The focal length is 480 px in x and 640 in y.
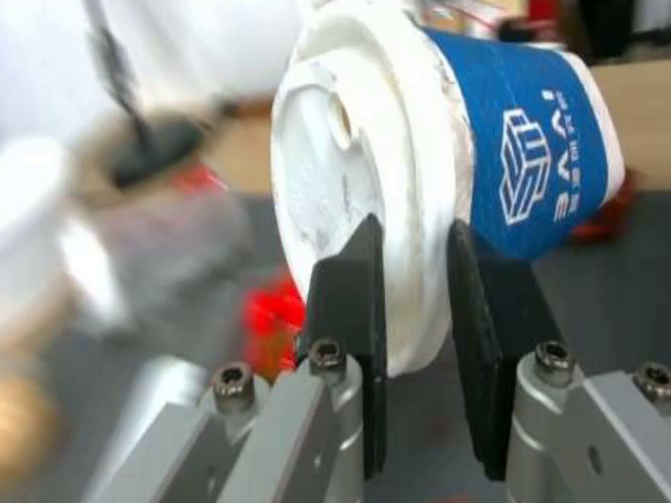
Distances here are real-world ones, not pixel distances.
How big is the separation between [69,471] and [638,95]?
23.76 inches

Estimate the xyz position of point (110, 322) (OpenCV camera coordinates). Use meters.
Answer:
(-0.187, 0.044, 0.415)

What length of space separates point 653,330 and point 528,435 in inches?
12.34

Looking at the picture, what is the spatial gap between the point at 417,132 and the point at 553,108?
0.075 meters

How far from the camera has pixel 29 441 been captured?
1.102ft

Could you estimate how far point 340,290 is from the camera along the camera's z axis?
10.3 cm

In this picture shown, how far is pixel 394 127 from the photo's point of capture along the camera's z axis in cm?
13.1

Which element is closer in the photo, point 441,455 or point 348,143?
point 348,143

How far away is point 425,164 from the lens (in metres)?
0.126

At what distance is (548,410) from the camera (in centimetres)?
7.8

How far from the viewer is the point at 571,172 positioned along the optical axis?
0.577ft

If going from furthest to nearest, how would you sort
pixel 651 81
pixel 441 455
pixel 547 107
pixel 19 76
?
pixel 19 76 → pixel 651 81 → pixel 441 455 → pixel 547 107

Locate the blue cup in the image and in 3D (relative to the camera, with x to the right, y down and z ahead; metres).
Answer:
[490, 144], at (0.049, -0.025, 0.147)

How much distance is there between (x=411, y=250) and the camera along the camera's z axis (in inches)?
5.15

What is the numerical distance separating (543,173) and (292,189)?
8.8 cm

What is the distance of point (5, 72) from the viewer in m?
0.939

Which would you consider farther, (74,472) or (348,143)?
(74,472)

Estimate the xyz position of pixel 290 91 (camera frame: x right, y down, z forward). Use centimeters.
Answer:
(-1.4, -3.7, 15.0)
